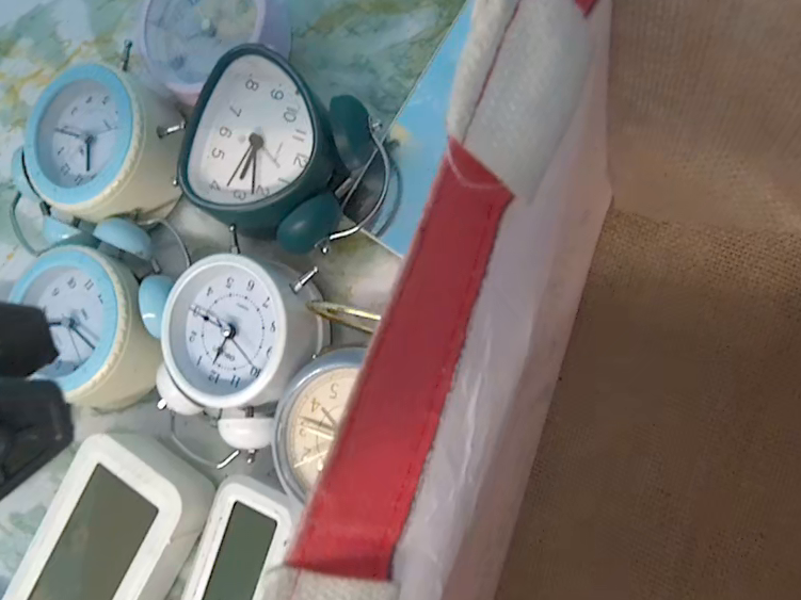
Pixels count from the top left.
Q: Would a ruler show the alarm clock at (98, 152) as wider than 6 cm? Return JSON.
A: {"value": true}
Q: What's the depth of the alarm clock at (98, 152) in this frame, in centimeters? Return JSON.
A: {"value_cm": 40.2}
